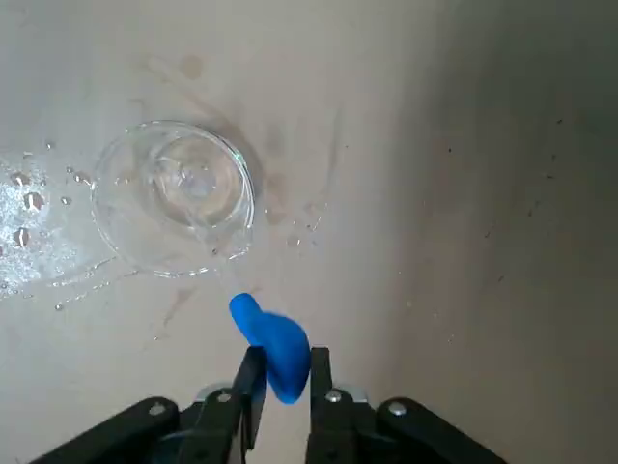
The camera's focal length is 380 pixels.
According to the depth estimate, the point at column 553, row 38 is 354 mm from the camera.
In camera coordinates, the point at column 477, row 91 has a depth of 353 mm.
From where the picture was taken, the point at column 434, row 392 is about 431 mm away.
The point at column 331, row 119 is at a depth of 337 mm.
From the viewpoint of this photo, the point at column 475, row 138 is 364 mm away.
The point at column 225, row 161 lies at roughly 330 mm from the camera.
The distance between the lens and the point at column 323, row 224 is 360 mm.
